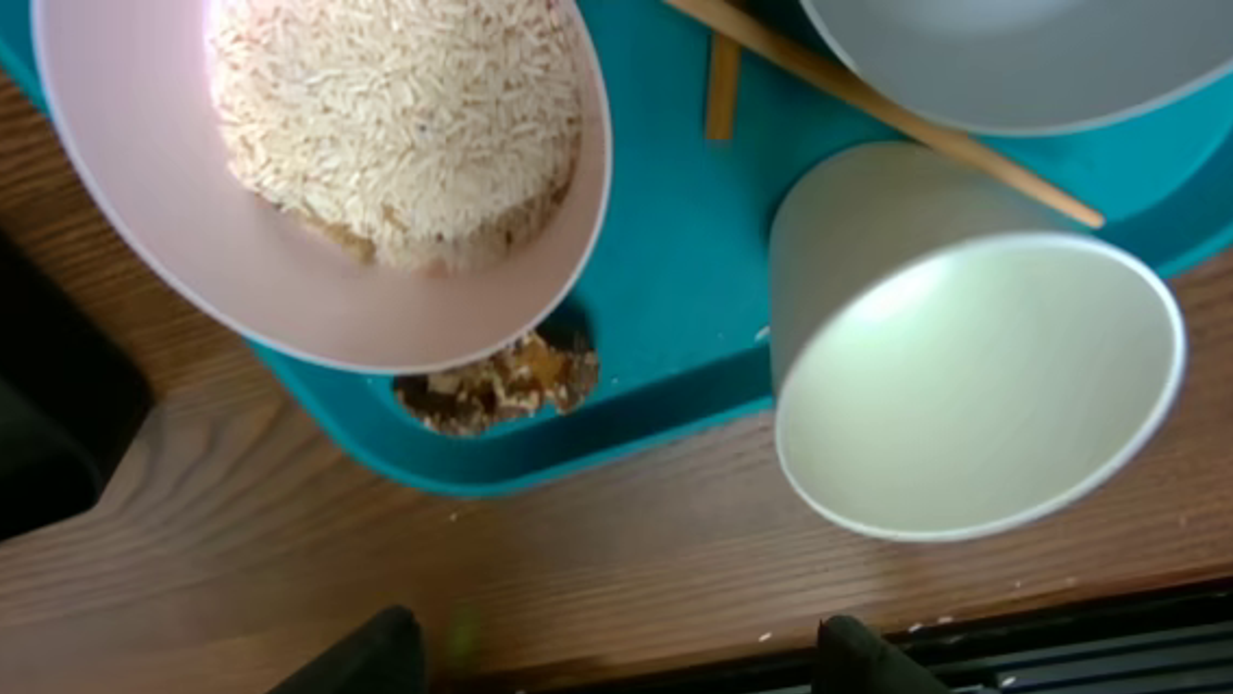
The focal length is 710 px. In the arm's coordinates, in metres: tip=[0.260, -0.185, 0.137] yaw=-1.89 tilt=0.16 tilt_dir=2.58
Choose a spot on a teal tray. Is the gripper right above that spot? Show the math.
Teal tray: pixel (1188, 172)
Where the gripper would land: (639, 234)
Error right in the image ≈ 0.152 m
Error up in the image ≈ 0.022 m
Image right, in the arm's axes = (cos(yaw), sin(yaw)) = (cos(-1.89), sin(-1.89)) = (-0.314, -0.949)
Image up, in the arm's axes = (-sin(yaw), cos(yaw)) = (0.949, -0.314)
Move = error right × image right + error up × image up = 0.152 × (-0.314, -0.949) + 0.022 × (0.949, -0.314) = (-0.027, -0.151) m
New position = tip + move = (0.260, -0.185) + (-0.027, -0.151) = (0.233, -0.336) m
Length of the move = √((-0.027)² + (-0.151)²) = 0.153 m
Lined up (within 0.02 m)? 0.153 ≥ 0.02, so no
